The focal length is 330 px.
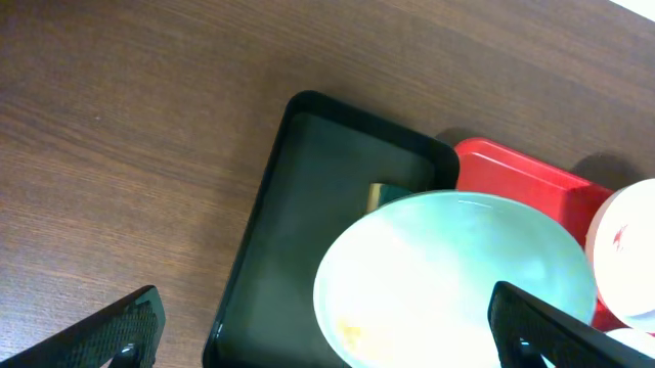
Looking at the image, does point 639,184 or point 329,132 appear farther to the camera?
point 639,184

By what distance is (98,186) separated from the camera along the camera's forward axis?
0.30m

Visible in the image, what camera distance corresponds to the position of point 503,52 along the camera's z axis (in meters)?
0.43

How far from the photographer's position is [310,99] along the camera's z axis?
1.091 ft

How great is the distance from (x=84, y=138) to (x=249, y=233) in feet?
0.57

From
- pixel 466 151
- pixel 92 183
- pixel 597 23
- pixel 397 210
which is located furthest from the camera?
pixel 597 23

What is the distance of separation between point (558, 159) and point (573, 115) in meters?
0.07

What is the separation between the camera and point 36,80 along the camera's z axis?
299 millimetres

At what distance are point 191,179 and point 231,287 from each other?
0.11 m

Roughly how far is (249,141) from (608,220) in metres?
0.44

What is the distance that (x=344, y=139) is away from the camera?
0.36 metres

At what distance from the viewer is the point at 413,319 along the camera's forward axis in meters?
0.24

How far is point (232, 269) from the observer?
0.30 meters

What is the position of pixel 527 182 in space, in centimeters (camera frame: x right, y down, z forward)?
(24.6, -0.3, 40.8)

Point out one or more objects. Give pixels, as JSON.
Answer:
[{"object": "sponge", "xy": [386, 194]}]

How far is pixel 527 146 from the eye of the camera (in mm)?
418

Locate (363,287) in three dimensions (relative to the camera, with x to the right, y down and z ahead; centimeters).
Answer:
(2.4, 7.0, 22.7)

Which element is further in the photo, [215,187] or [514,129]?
[514,129]
